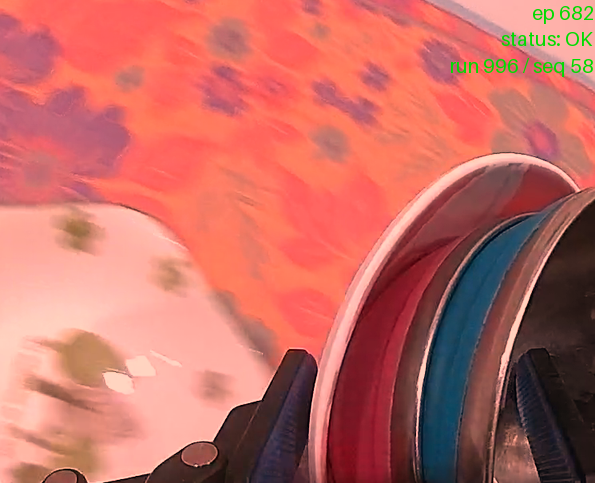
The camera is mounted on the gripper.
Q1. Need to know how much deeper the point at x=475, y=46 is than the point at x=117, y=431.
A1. 210 millimetres

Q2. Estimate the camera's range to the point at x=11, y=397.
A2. 200 millimetres

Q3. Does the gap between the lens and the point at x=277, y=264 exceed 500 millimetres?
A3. no

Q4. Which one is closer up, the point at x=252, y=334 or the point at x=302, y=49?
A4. the point at x=252, y=334

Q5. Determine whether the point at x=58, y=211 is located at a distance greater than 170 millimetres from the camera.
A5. yes

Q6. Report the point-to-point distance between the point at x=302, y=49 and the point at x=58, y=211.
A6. 225 millimetres

